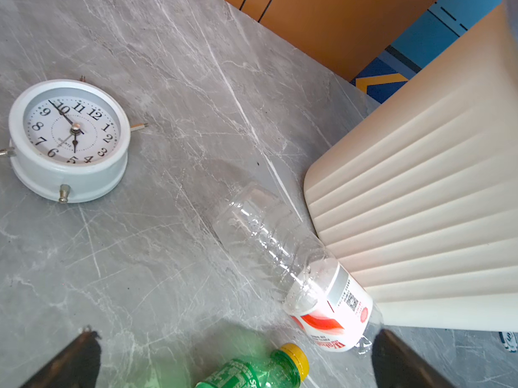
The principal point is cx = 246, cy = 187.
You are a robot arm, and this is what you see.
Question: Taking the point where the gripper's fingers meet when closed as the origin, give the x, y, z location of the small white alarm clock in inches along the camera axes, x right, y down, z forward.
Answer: (-5.2, -3.8, 5.1)

